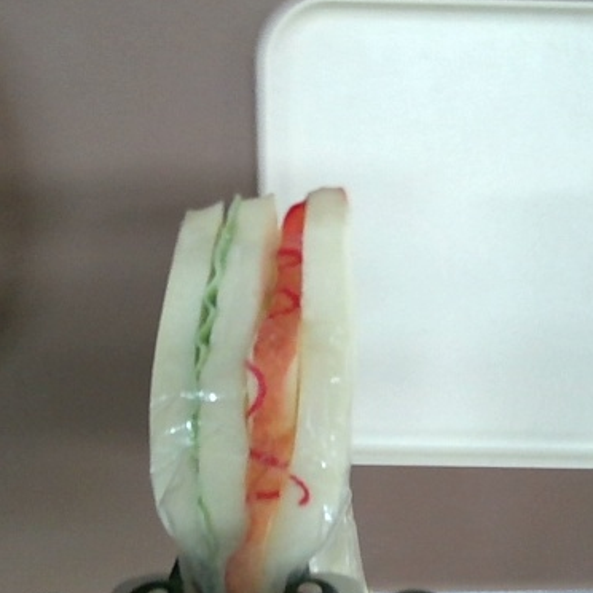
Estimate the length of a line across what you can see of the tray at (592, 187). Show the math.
Actual span ≈ 27.3 cm
Edges: (547, 2), (547, 466)
Apparent span = 466 − 2 = 464 px
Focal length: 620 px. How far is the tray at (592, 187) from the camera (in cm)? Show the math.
Depth = focal length × actual span ÷ apparent span = 620 × 27.3 ÷ 464 = 36.5 cm
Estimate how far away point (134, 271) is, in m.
0.362
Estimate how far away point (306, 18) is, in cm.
31.7
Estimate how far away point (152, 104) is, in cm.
33.3
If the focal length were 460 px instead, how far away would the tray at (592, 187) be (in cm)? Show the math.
Depth = focal length × actual span ÷ apparent span = 460 × 27.3 ÷ 464 = 27.1 cm
